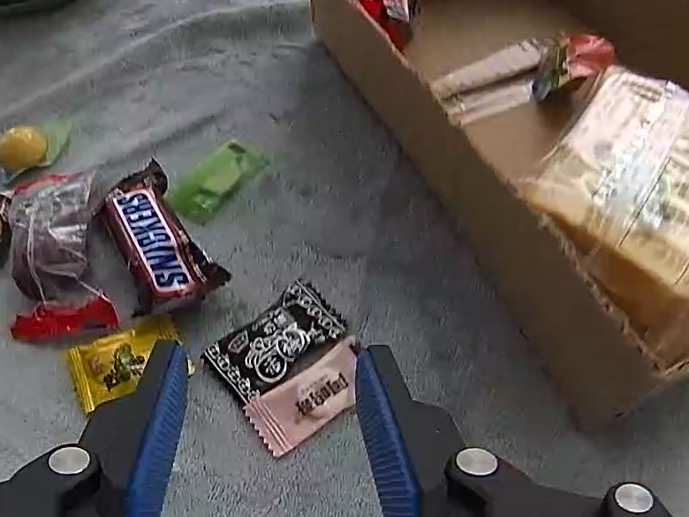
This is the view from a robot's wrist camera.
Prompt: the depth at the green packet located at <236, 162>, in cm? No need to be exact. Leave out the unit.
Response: 25

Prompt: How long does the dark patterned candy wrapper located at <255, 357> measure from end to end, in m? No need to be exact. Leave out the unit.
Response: 0.05

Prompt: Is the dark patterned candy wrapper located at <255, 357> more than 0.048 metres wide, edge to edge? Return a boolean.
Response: False

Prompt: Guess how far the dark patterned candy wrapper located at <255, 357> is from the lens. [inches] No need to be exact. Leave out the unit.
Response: 8

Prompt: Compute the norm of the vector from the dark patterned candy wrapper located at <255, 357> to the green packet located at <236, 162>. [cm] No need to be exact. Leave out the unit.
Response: 10

